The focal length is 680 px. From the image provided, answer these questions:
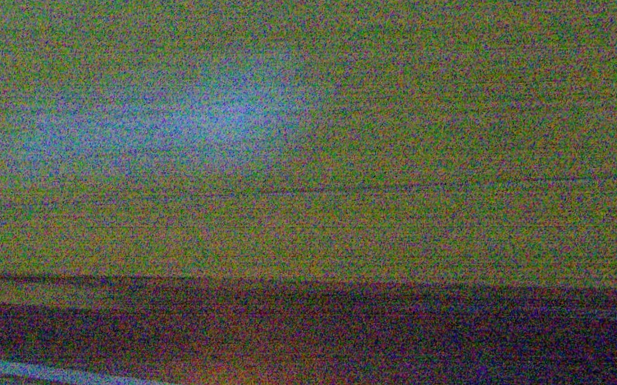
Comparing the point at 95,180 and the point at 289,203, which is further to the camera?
the point at 95,180

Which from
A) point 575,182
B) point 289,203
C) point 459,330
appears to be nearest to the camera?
point 575,182

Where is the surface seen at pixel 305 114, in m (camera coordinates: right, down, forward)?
(-0.02, -0.24, 2.26)

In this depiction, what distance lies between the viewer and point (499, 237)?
2.01 m

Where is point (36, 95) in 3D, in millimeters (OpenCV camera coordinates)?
(-1146, -397, 2762)

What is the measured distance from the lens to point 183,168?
95.7 inches

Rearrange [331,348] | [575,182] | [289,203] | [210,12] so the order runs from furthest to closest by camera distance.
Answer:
[331,348]
[210,12]
[289,203]
[575,182]

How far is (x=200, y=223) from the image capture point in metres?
2.39

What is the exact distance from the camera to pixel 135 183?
99.4 inches

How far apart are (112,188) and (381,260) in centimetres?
108

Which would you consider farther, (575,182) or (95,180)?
(95,180)

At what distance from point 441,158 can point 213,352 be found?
64.0 inches

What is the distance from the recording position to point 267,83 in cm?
232

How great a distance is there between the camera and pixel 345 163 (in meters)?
2.17

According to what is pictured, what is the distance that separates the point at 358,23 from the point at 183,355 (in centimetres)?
192

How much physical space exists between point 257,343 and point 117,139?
1169 mm

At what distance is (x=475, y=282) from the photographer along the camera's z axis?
201 centimetres

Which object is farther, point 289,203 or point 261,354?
point 261,354

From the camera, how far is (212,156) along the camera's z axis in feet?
7.80

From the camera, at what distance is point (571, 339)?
10.3ft

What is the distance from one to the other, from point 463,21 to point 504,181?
1.52ft

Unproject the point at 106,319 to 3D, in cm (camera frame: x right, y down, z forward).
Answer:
(-98, 59, 317)

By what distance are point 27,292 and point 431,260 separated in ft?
5.69
